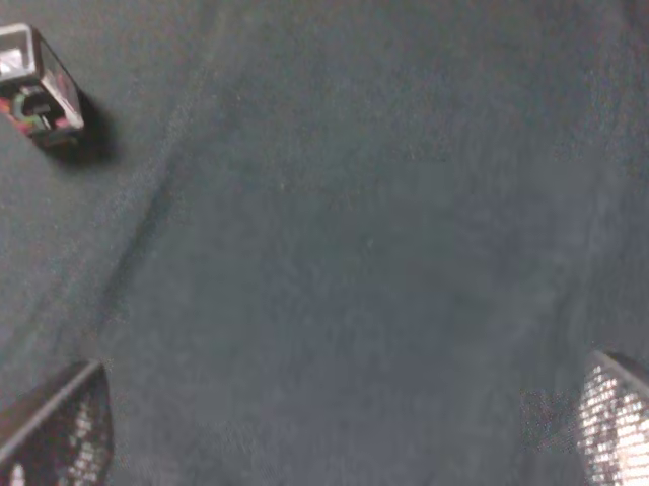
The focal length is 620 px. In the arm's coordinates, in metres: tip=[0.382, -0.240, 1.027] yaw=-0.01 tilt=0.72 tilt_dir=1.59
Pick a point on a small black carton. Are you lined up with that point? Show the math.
Small black carton: at (40, 90)
Going straight down, the gripper lands at: (326, 433)
Offset right in the picture ≈ -0.181 m
Offset up in the picture ≈ 0.209 m
Picture right, in the arm's axes = (cos(yaw), sin(yaw)) = (cos(-0.01), sin(-0.01)) = (1.000, -0.010)
Picture up, in the arm's axes = (-sin(yaw), cos(yaw)) = (0.010, 1.000)
Move = offset right × picture right + offset up × picture up = -0.181 × (1.000, -0.010) + 0.209 × (0.010, 1.000) = (-0.179, 0.211) m
New position = tip + move = (0.382, -0.240) + (-0.179, 0.211) = (0.203, -0.029) m
Distance to move = √((-0.179)² + 0.211²) = 0.277 m
Lined up (within 0.02 m)? 0.277 ≥ 0.02, so no
